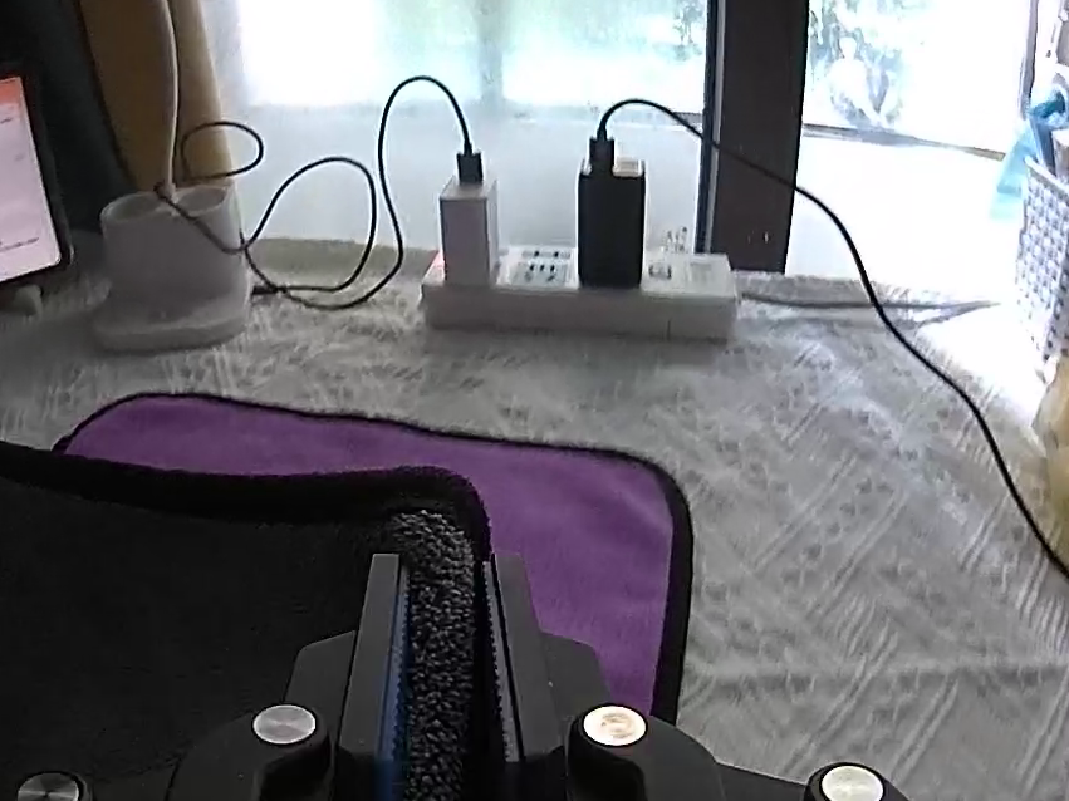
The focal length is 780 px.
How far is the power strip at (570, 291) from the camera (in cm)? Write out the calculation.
True size ≈ 18.6 cm
Edges: (421, 285), (736, 298)
Size in pixels = √((736 − 421)² + (298 − 285)²) = 315 px
Depth = focal length × true size / size in pixels = 780 × 18.6 / 315 = 46.1 cm
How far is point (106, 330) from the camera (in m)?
0.45
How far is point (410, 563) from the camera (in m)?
0.13
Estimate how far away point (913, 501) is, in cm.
29.5
